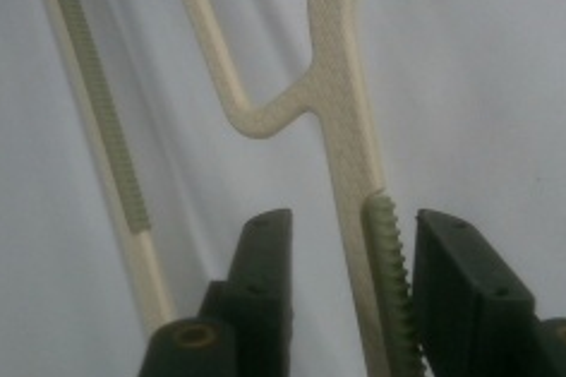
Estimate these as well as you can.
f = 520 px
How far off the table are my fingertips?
Approximately 5.5 centimeters.
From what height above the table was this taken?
Approximately 16.6 centimeters.
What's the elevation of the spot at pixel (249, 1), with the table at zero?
Approximately 0.0 centimeters.
